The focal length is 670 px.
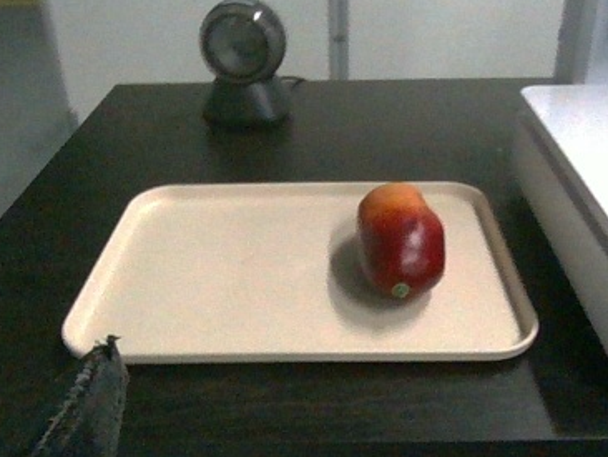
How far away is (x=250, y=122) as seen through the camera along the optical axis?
735 mm

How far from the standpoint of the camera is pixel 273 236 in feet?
1.772

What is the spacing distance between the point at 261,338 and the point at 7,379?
15.6 centimetres

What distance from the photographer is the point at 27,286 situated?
0.497 meters

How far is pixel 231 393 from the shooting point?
39.7 cm

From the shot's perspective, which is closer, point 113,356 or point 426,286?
point 113,356

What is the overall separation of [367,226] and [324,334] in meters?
0.080

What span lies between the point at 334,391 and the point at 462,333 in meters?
0.094

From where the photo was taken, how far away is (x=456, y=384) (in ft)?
1.286

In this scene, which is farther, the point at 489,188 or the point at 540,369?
the point at 489,188

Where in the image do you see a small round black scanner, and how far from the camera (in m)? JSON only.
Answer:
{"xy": [245, 57], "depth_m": 0.716}

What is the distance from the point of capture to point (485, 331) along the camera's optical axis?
16.82 inches

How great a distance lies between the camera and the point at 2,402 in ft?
1.307

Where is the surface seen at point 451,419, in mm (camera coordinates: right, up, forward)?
(82, -107, 370)

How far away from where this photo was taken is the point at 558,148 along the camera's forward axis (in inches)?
18.13

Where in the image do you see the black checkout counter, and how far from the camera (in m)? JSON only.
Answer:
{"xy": [286, 389], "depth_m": 0.398}

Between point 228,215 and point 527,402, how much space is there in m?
0.297

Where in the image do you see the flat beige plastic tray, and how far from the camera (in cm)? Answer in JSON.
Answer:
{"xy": [220, 291], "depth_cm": 47.9}

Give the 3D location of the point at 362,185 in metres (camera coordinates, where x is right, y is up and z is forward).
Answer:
(0.053, 0.038, 0.590)

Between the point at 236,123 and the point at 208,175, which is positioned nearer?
the point at 208,175

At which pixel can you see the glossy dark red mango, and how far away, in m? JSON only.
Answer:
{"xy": [401, 245], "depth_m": 0.430}
